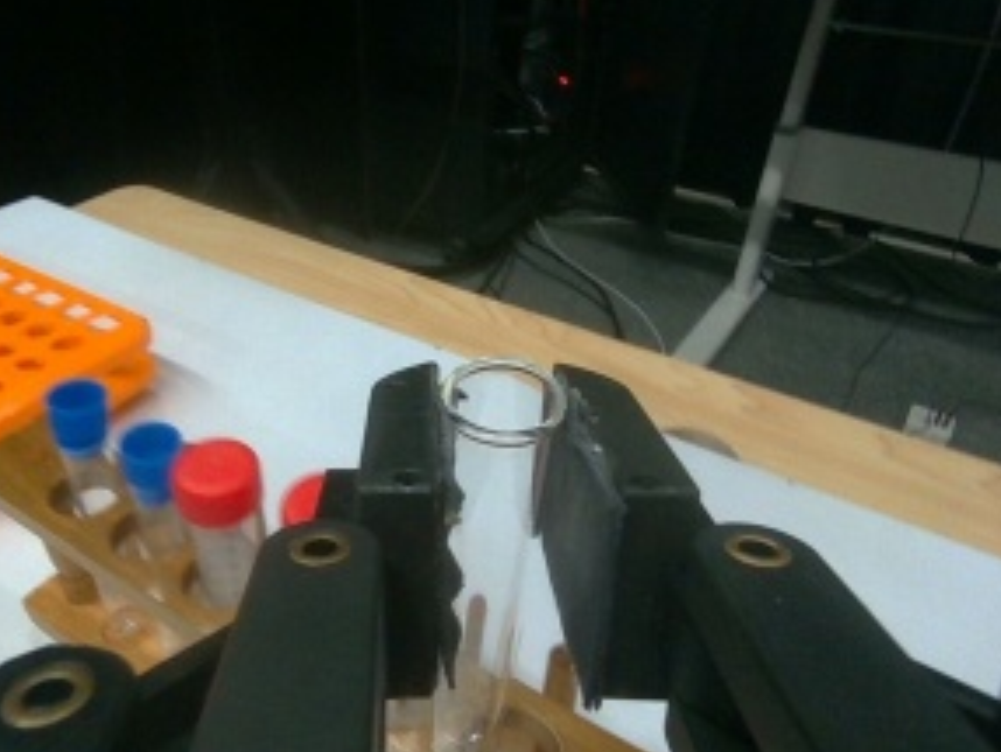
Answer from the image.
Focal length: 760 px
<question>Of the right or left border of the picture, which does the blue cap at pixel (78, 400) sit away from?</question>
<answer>right</answer>
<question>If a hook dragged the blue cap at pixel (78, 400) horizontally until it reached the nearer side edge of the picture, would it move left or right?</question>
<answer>left</answer>
